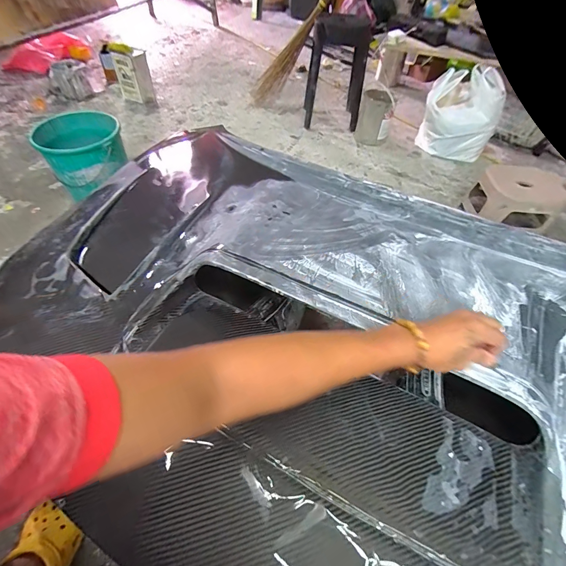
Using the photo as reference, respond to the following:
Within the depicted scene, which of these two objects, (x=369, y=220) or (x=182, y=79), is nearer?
(x=369, y=220)

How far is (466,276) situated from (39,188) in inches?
61.17

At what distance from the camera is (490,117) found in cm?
137.3

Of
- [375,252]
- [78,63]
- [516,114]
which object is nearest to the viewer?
[375,252]

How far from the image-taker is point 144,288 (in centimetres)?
55.7

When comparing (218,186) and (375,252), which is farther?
(218,186)

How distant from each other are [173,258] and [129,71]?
161.3 cm

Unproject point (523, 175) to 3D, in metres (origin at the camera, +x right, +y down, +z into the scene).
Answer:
(0.874, -0.391, 1.119)

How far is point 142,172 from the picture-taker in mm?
826

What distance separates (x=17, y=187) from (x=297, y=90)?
1747mm

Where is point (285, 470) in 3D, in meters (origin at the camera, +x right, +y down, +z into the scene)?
(0.003, 0.246, 0.404)

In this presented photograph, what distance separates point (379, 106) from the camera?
4.912 ft

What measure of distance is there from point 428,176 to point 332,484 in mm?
1392

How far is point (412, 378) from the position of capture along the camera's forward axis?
0.557m

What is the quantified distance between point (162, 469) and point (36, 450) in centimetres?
28.6

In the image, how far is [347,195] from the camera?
77.5 centimetres

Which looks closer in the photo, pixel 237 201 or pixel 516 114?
pixel 237 201

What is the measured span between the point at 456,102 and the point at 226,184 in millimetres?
1290

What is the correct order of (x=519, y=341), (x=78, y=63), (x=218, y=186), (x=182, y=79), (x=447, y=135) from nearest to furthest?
(x=519, y=341) < (x=218, y=186) < (x=447, y=135) < (x=78, y=63) < (x=182, y=79)

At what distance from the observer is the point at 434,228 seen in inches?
27.78

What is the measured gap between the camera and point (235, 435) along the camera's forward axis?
423 millimetres

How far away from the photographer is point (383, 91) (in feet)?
5.084

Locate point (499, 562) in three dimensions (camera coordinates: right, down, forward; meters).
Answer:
(0.250, 0.323, 0.356)
